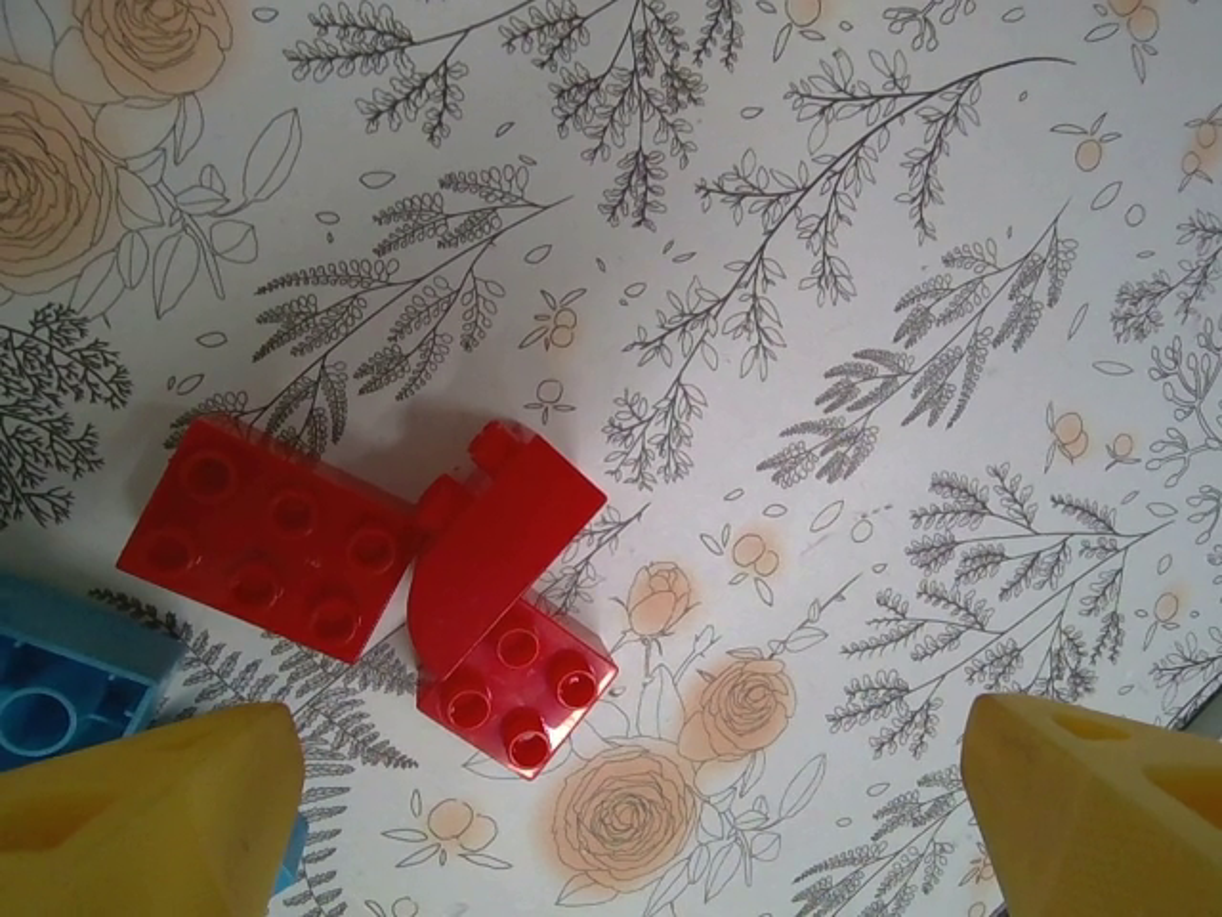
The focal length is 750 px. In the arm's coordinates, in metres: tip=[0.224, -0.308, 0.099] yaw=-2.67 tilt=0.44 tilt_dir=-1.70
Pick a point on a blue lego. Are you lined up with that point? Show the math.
Blue lego: at (58, 698)
Going straight down, the gripper lands at: (544, 585)
Offset right in the picture ≈ -0.092 m
Offset up in the picture ≈ -0.010 m
Picture right, in the arm's axes = (cos(yaw), sin(yaw)) = (cos(-2.67), sin(-2.67)) = (-0.891, -0.454)
Picture up, in the arm's axes = (-sin(yaw), cos(yaw)) = (0.454, -0.891)
Move = offset right × picture right + offset up × picture up = -0.092 × (-0.891, -0.454) + (-0.010) × (0.454, -0.891) = (0.077, 0.051) m
Goal = tip + move = (0.224, -0.308) + (0.077, 0.051) = (0.301, -0.257) m
Length of the move = √(0.077² + 0.051²) = 0.092 m
Lined up (within 0.02 m)? 0.092 ≥ 0.02, so no
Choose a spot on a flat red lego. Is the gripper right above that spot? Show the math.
Flat red lego: at (268, 541)
Going straight down, the gripper lands at: (544, 585)
Offset right in the picture ≈ -0.055 m
Offset up in the picture ≈ 0.016 m
Picture right, in the arm's axes = (cos(yaw), sin(yaw)) = (cos(-2.67), sin(-2.67)) = (-0.891, -0.454)
Picture up, in the arm's axes = (-sin(yaw), cos(yaw)) = (0.454, -0.891)
Move = offset right × picture right + offset up × picture up = -0.055 × (-0.891, -0.454) + 0.016 × (0.454, -0.891) = (0.056, 0.011) m
Goal = tip + move = (0.224, -0.308) + (0.056, 0.011) = (0.280, -0.297) m
Length of the move = √(0.056² + 0.011²) = 0.057 m
Lined up (within 0.02 m)? 0.057 ≥ 0.02, so no
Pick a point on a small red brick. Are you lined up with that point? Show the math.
Small red brick: at (520, 684)
Going straight down, the gripper lands at: (544, 585)
Offset right in the picture ≈ -0.007 m
Offset up in the picture ≈ -0.019 m
Picture right, in the arm's axes = (cos(yaw), sin(yaw)) = (cos(-2.67), sin(-2.67)) = (-0.891, -0.454)
Picture up, in the arm's axes = (-sin(yaw), cos(yaw)) = (0.454, -0.891)
Move = offset right × picture right + offset up × picture up = -0.007 × (-0.891, -0.454) + (-0.019) × (0.454, -0.891) = (-0.002, 0.020) m
Goal = tip + move = (0.224, -0.308) + (-0.002, 0.020) = (0.222, -0.288) m
Length of the move = √((-0.002)² + 0.020²) = 0.02010 m
Lined up (within 0.02 m)? 0.02010 ≥ 0.02, so no
